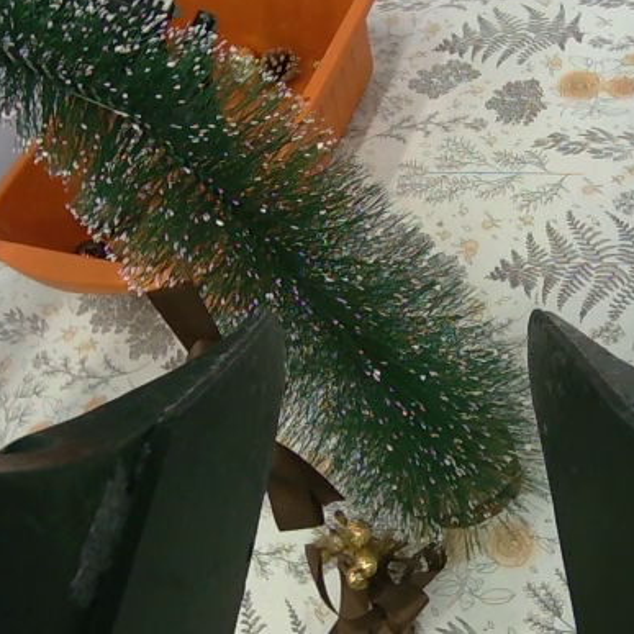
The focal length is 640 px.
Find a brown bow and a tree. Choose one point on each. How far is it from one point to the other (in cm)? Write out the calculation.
Brown bow: at (387, 608), depth: about 32.1 cm
Tree: at (194, 163), depth: about 21.5 cm
Offset across the image: about 21.9 cm
Depth offset = 32.1 - 21.5 = 10.6 cm
Total distance = sqrt(offset across the image^2 + depth offset^2) = sqrt(21.9^2 + 10.6^2) = 24.3 cm
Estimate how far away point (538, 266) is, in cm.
50.6
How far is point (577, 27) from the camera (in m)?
0.65
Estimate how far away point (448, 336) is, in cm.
28.7
